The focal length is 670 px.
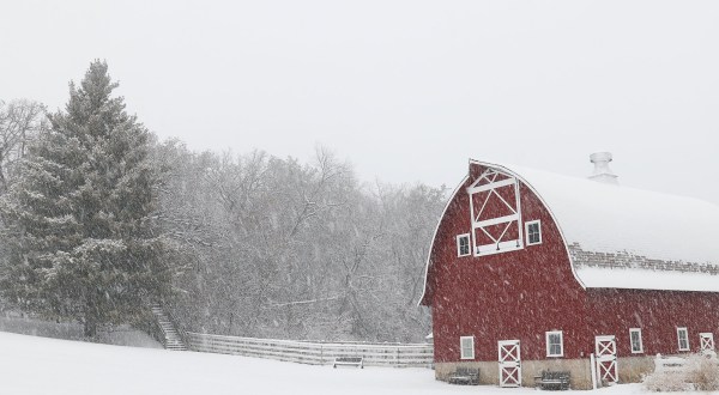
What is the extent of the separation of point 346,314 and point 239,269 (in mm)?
7809

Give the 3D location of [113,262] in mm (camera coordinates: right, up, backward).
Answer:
(-10741, -2849, -29172)

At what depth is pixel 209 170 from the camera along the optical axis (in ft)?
155

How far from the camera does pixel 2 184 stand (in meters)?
38.4

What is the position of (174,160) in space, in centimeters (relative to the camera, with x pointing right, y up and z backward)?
(-1067, 211, -3856)

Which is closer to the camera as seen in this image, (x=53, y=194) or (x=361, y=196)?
(x=53, y=194)

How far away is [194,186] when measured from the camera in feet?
136

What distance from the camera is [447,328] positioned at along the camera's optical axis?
25406 millimetres

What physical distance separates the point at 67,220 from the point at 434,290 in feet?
50.8

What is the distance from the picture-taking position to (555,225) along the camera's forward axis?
72.1 feet

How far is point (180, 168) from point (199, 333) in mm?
10850

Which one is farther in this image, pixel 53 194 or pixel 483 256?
pixel 53 194

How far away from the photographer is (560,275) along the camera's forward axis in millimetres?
21812

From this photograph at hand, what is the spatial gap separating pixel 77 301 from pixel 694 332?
25.4 m

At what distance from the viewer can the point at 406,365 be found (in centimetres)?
2806

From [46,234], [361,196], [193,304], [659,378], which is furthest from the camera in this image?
[361,196]

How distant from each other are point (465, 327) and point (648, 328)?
6332 millimetres

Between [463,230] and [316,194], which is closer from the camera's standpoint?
[463,230]

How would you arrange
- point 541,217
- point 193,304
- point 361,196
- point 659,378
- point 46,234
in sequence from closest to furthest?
point 659,378
point 541,217
point 46,234
point 193,304
point 361,196

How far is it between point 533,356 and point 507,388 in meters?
1.39

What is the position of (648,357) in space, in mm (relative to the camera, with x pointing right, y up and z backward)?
(9938, -5494, -22969)

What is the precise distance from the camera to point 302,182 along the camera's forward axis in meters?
51.1

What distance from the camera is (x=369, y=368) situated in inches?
1077
